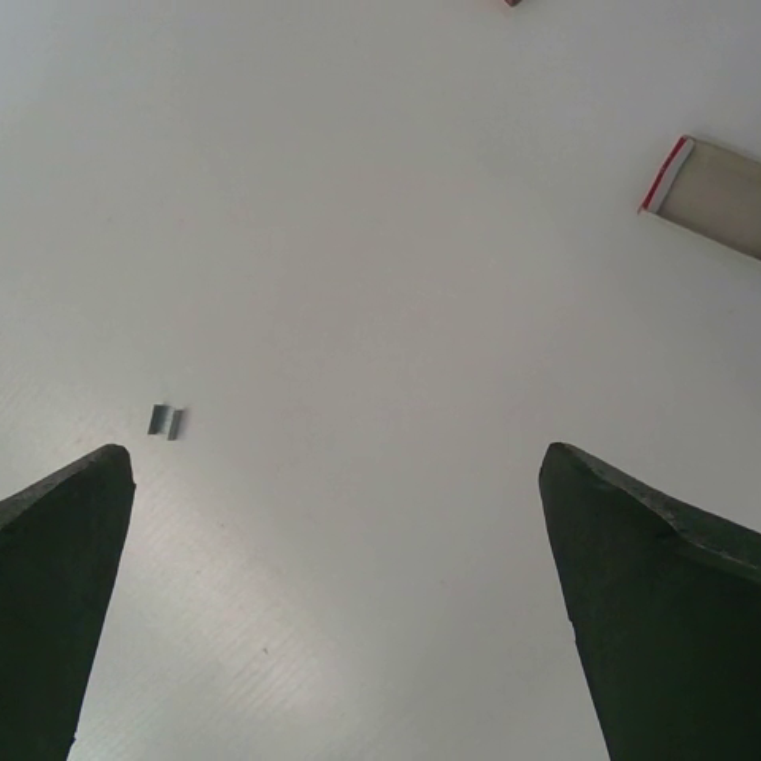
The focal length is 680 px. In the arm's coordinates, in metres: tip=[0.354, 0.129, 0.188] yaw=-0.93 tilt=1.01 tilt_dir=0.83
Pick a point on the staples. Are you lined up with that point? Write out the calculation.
Staples: pixel (167, 419)
Spot straight below the gripper: (446, 451)
Error right in the picture ≈ -0.147 m
Error up in the picture ≈ 0.016 m
Picture right, in the arm's axes = (cos(yaw), sin(yaw)) = (cos(-0.93), sin(-0.93)) = (0.598, -0.802)
Picture up, in the arm's axes = (-sin(yaw), cos(yaw)) = (0.802, 0.598)
Move = error right × picture right + error up × picture up = -0.147 × (0.598, -0.802) + 0.016 × (0.802, 0.598) = (-0.075, 0.127) m
New position = tip + move = (0.354, 0.129) + (-0.075, 0.127) = (0.279, 0.256) m
Distance to move = √((-0.075)² + 0.127²) = 0.147 m
Lined up (within 0.02 m)? 0.147 ≥ 0.02, so no
